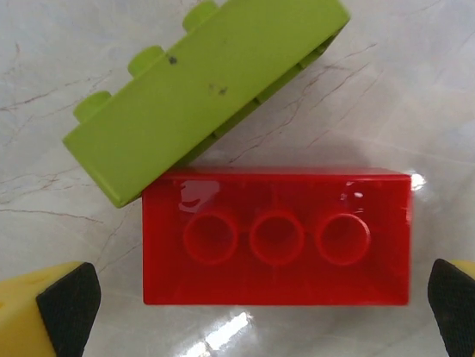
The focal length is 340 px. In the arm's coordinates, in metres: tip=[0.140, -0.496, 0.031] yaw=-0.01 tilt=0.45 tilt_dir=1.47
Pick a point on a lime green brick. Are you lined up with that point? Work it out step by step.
Lime green brick: pixel (210, 77)
Going straight down, the gripper lands at: (263, 279)
Gap right in the image ≈ -0.011 m
Gap up in the image ≈ 0.050 m
Image right, in the arm's axes = (cos(yaw), sin(yaw)) = (cos(-0.01), sin(-0.01)) = (1.000, -0.010)
Image up, in the arm's axes = (-sin(yaw), cos(yaw)) = (0.010, 1.000)
Move = gap right × image right + gap up × image up = -0.011 × (1.000, -0.010) + 0.050 × (0.010, 1.000) = (-0.010, 0.050) m
Goal = tip + move = (0.140, -0.496) + (-0.010, 0.050) = (0.130, -0.446) m
Length of the move = √((-0.010)² + 0.050²) = 0.051 m
Lined up (within 0.02 m)? 0.051 ≥ 0.02, so no
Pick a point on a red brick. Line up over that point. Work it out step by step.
Red brick: pixel (277, 236)
Going straight down, the gripper lands at: (263, 279)
Gap right in the image ≈ 0.003 m
Gap up in the image ≈ 0.014 m
Image right, in the arm's axes = (cos(yaw), sin(yaw)) = (cos(-0.01), sin(-0.01)) = (1.000, -0.010)
Image up, in the arm's axes = (-sin(yaw), cos(yaw)) = (0.010, 1.000)
Move = gap right × image right + gap up × image up = 0.003 × (1.000, -0.010) + 0.014 × (0.010, 1.000) = (0.003, 0.014) m
Goal = tip + move = (0.140, -0.496) + (0.003, 0.014) = (0.143, -0.482) m
Length of the move = √(0.003² + 0.014²) = 0.014 m
Lined up already (within 0.02 m)? 0.014 < 0.02, so yes
